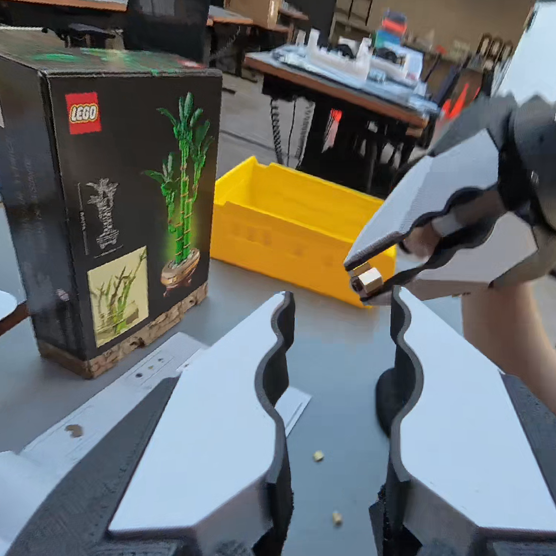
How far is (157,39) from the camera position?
2.449 meters

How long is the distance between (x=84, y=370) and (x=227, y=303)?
0.651 ft

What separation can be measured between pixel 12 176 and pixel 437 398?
0.349 meters

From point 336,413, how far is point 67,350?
271mm

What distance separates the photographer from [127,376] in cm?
43.1

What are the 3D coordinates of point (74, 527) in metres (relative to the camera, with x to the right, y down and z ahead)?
(-0.031, 0.040, 0.065)

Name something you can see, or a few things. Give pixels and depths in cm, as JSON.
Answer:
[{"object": "yellow bin", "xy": [291, 223], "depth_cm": 58.2}]

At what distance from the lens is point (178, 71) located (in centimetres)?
38.9

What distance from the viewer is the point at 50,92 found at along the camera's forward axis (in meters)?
0.292

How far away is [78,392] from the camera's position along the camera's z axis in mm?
406

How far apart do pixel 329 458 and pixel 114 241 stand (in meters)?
0.279

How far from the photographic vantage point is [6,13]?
2.117 meters

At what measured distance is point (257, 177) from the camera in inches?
30.56

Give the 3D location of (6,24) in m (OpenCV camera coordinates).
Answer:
(-1.122, -1.054, 2.136)

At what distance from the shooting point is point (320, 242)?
1.915 ft
